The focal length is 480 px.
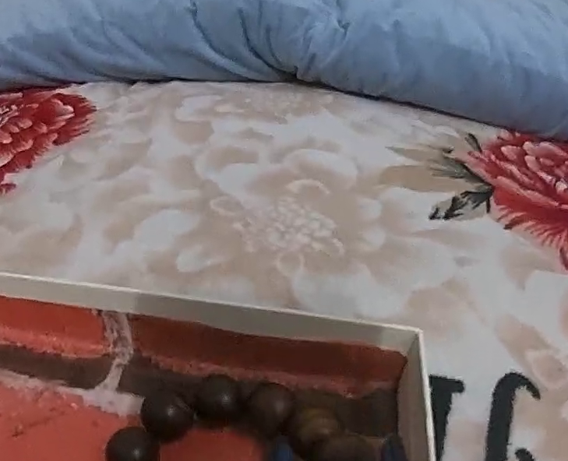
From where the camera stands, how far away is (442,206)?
1.008ft

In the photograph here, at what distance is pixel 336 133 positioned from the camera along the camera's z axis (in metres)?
0.391

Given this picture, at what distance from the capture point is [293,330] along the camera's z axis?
7.04 inches

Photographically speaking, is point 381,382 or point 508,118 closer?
point 381,382

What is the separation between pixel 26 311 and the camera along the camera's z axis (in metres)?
0.192

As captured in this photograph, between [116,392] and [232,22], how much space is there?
0.381 meters

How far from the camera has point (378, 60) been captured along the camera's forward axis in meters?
0.433

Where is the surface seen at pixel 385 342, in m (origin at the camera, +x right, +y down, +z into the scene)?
(0.038, 0.042, 0.174)

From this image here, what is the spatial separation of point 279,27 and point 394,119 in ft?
0.468

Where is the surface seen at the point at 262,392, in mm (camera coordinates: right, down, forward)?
(-8, 57, 162)

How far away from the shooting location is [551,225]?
0.298 m

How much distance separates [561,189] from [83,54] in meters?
0.487

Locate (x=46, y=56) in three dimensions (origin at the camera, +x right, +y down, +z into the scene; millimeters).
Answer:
(-269, -209, 476)

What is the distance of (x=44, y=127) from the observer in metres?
0.415

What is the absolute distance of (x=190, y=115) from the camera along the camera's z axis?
40.9 centimetres

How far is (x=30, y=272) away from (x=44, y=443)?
110 mm

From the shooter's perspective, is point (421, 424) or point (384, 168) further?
point (384, 168)

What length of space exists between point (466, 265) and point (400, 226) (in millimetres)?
48

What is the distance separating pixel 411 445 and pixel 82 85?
50.4cm

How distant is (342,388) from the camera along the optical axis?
18.2 cm

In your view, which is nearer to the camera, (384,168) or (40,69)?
(384,168)

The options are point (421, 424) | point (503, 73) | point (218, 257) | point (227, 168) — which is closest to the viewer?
point (421, 424)

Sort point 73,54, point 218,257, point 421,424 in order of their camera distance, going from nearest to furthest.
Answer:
point 421,424 < point 218,257 < point 73,54
